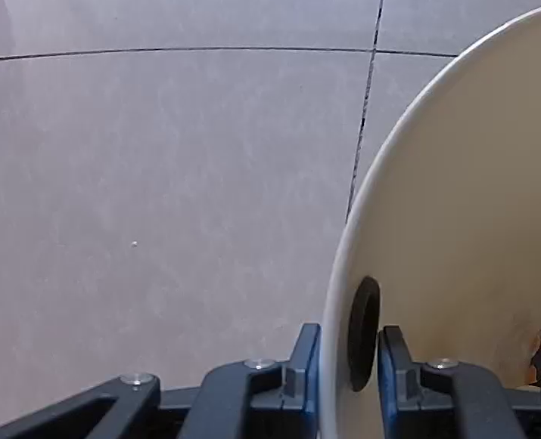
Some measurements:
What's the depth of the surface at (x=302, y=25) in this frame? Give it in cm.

It's about 48.9 centimeters away.

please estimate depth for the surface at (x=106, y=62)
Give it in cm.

51.9 centimeters from the camera.

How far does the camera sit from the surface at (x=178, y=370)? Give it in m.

I'd say 0.382 meters.

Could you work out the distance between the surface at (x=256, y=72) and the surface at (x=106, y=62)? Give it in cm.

About 15.7 centimeters apart.

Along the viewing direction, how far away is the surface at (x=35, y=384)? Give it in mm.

It's about 402 millimeters away.

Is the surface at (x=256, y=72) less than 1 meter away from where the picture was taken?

yes

